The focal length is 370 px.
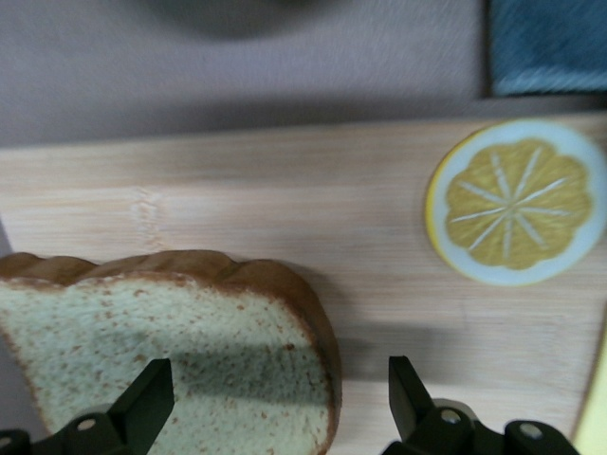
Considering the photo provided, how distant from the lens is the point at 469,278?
13.7 centimetres

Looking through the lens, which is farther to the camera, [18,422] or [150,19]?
[18,422]

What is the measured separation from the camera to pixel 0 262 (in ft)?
0.516

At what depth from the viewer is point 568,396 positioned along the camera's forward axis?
0.149 m

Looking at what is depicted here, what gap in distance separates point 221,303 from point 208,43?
0.094 m

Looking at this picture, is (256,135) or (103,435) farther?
(256,135)

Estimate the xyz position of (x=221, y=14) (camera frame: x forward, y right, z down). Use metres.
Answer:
(0.126, -0.029, -0.074)

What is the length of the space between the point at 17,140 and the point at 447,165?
171 millimetres

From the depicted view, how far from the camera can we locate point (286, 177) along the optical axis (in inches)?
5.27

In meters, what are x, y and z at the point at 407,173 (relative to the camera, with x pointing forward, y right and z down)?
(0.127, 0.035, -0.019)

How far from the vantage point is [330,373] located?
0.142 meters

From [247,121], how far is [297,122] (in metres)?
0.019

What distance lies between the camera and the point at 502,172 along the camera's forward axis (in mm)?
120

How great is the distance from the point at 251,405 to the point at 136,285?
2.68 inches

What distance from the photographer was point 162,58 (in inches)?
5.22

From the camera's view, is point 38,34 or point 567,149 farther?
point 38,34

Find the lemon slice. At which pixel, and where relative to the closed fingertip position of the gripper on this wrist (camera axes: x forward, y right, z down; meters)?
(517, 201), offset (-0.041, 0.082, -0.069)

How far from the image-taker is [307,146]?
0.129 metres
